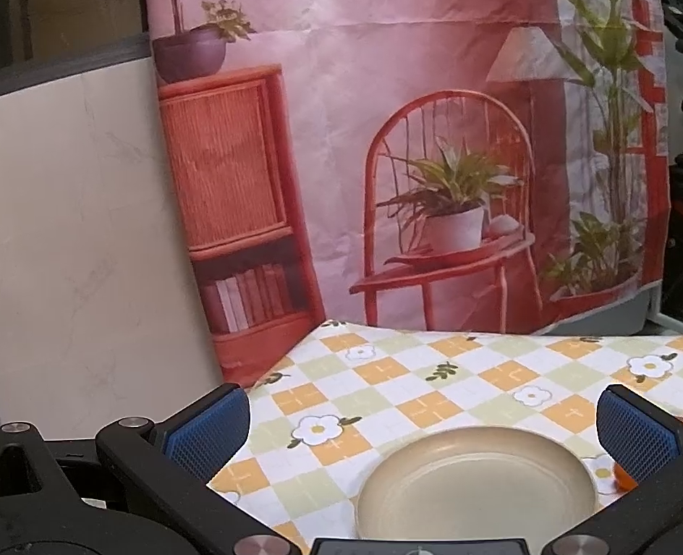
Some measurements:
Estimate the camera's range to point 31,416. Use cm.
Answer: 117.8cm.
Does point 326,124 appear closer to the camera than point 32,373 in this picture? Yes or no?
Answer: Yes.
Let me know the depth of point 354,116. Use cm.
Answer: 96.7cm.
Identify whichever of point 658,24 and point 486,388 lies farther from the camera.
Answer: Point 658,24.
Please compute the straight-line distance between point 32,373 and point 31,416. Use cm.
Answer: 12.1cm.
